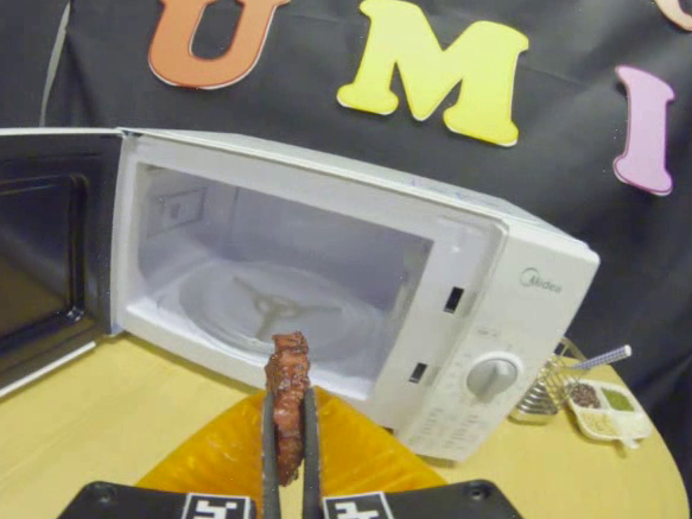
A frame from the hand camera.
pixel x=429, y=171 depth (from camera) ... 660 millimeters.
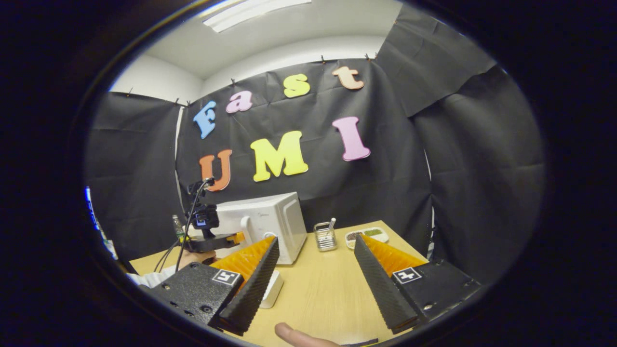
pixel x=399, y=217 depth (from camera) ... 755 millimeters.
